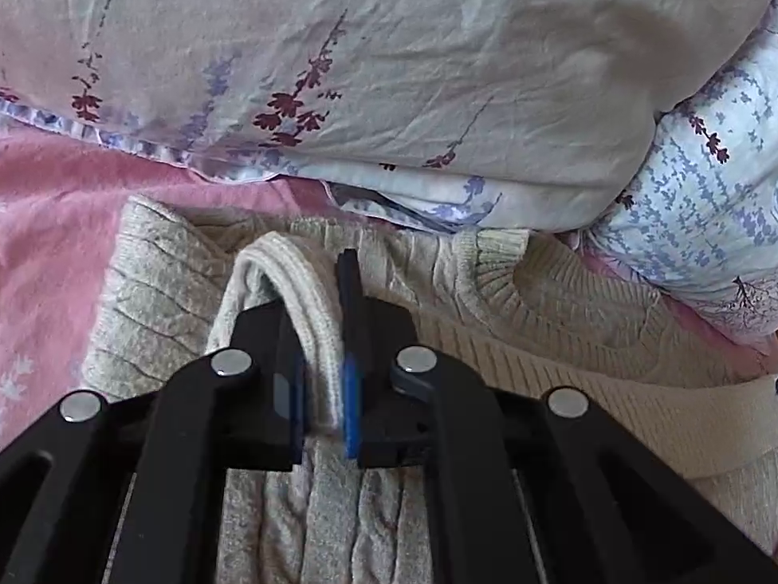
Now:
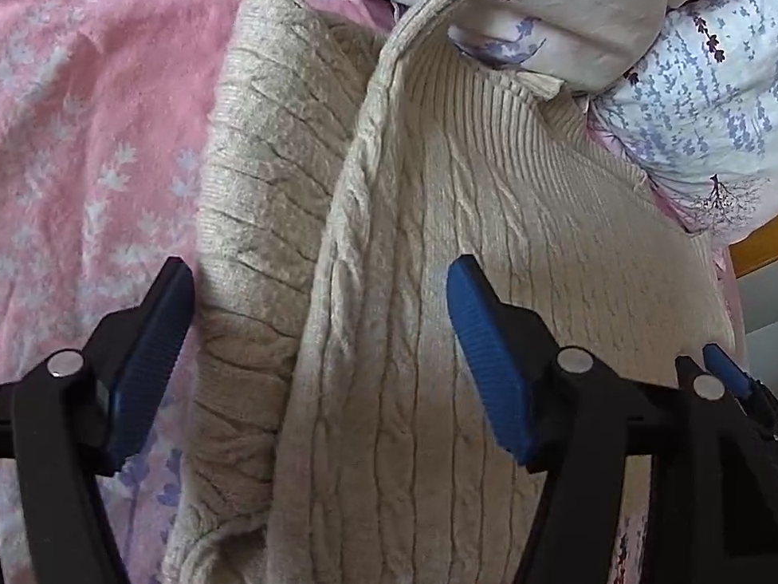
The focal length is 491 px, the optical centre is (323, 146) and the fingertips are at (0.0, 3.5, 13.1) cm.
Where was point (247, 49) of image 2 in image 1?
[116, 269]
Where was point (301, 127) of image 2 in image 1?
[167, 344]
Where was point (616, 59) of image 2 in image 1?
[597, 193]
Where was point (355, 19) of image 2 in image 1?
[272, 207]
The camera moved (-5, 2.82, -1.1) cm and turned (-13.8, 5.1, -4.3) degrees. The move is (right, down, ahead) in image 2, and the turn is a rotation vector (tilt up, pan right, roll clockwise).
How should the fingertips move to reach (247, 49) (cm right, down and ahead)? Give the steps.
Same point in image 1: (116, 269)
Lens distortion: too large to triangulate
Estimated depth ≈ 14.4 cm
Right of the camera = (x - centre x) × depth / focal length = (247 - 323) × 14.4 / 491 = -2.2 cm
Down from the camera = (y - centre y) × depth / focal length = (49 - 146) × 14.4 / 491 = -2.8 cm
From the fingertips = (right, down, depth) - fingertips = (-2.2, -2.8, 14.4) - (0.0, 3.5, 13.1) = (-2.2, -6.3, 1.3) cm
Would the fingertips close on that exact spot? no
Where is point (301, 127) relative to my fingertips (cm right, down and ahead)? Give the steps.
Same point in image 1: (167, 344)
Lens distortion: too large to triangulate
Estimated depth ≈ 14.2 cm
Right of the camera = (x - centre x) × depth / focal length = (301 - 323) × 14.2 / 491 = -0.6 cm
Down from the camera = (y - centre y) × depth / focal length = (127 - 146) × 14.2 / 491 = -0.5 cm
From the fingertips = (right, down, depth) - fingertips = (-0.6, -0.5, 14.2) - (0.0, 3.5, 13.1) = (-0.6, -4.0, 1.1) cm
Would the fingertips close on that exact spot? no
